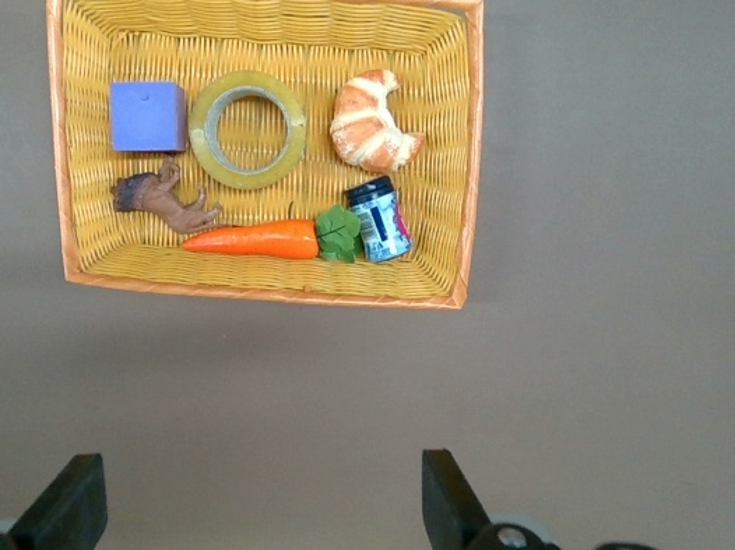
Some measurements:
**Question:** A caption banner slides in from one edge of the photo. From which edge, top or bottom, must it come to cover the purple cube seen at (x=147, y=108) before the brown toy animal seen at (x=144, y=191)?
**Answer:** top

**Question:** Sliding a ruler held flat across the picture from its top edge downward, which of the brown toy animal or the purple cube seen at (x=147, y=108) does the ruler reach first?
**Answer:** the purple cube

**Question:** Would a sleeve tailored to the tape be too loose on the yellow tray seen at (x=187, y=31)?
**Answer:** no

